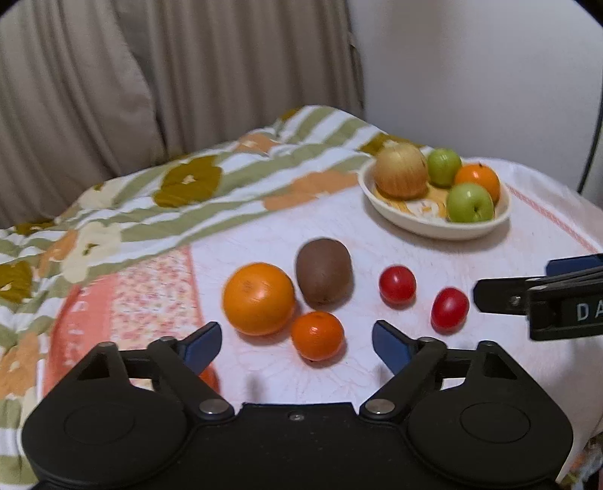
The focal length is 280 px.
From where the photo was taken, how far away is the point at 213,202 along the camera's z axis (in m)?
0.78

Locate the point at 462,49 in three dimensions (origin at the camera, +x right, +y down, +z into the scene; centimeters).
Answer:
(58.2, -74.3, 63.7)

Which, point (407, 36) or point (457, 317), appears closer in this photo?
point (457, 317)

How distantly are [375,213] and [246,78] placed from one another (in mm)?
1170

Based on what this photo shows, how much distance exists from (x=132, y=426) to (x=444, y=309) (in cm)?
20.7

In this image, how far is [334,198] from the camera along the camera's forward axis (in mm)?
366

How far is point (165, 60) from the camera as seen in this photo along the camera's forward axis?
868 mm

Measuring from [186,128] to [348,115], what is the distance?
0.73 metres

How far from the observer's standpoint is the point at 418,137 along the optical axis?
1098 millimetres

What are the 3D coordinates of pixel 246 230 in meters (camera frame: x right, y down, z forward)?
(-0.061, -0.038, 0.338)

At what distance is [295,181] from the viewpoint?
30.96 inches

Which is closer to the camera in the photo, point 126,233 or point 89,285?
point 89,285

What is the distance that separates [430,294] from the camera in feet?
0.75

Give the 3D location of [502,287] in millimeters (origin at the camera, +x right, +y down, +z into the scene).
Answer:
(108, 14, 118)

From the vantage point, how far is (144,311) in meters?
0.26

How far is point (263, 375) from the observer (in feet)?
0.65

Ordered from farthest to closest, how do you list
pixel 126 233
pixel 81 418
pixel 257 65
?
pixel 257 65
pixel 126 233
pixel 81 418

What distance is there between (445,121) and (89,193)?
5.103ft

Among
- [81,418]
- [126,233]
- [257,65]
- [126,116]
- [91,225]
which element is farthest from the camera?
[257,65]

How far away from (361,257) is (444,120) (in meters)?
1.00

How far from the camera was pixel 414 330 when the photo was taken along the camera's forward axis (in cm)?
20.5

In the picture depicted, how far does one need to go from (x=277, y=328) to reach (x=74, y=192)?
1.40m
